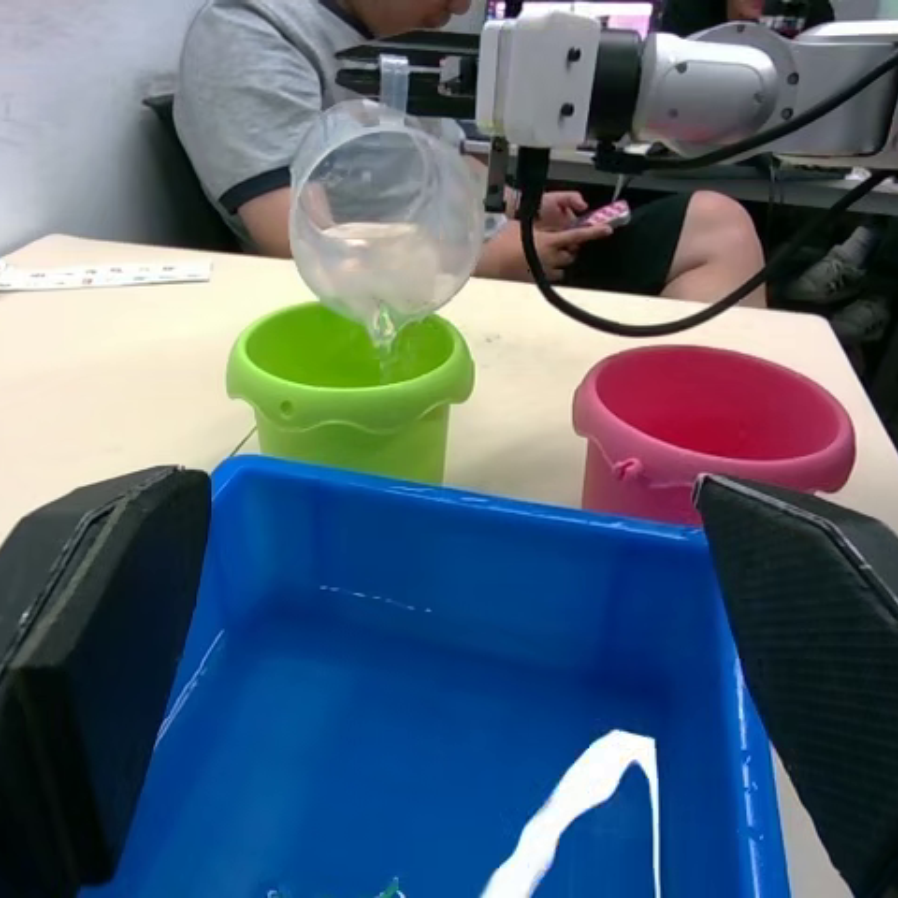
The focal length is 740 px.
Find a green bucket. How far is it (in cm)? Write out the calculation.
Position in the image: (333, 406)
Edges: (229, 366), (454, 403)
Apparent size = sqrt((454 - 229)**2 + (403 - 366)**2) = 228 px
Physical size ~ 10.3 cm
Distance = focal length * physical size / apparent size = 740 * 10.3 / 228 = 33.4 cm
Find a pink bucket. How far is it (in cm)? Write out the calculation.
Position in the image: (653, 444)
Edges: (580, 434), (854, 434)
Apparent size = 854 - 580 = 274 px
Physical size ~ 10.7 cm
Distance = focal length * physical size / apparent size = 740 * 10.7 / 274 = 28.9 cm
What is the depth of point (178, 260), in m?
0.792
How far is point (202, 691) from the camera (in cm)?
28.3
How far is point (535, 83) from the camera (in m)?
0.308
